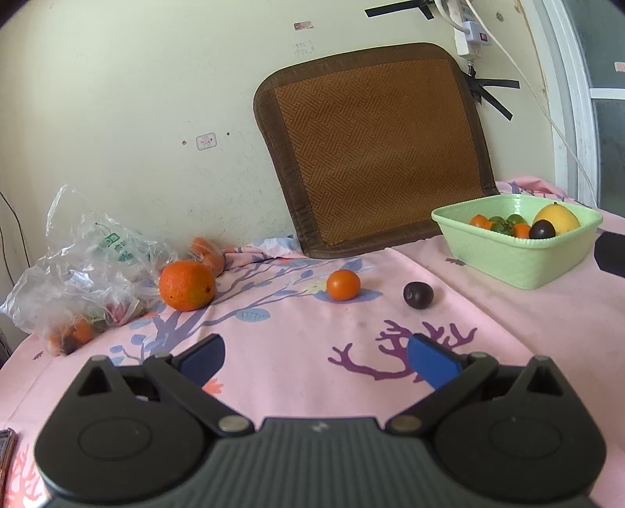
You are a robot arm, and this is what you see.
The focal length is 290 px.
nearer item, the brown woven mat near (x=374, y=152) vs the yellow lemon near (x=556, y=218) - the yellow lemon
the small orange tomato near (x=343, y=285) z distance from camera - 0.274 metres
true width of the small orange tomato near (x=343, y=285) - 0.033 metres
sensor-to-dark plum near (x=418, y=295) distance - 0.232 metres
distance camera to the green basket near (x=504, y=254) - 0.220 metres
